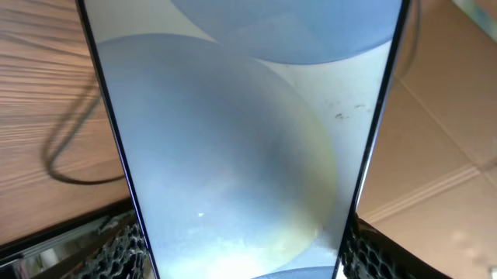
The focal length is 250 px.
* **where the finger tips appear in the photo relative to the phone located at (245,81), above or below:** below
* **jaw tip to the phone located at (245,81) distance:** 2.2 inches
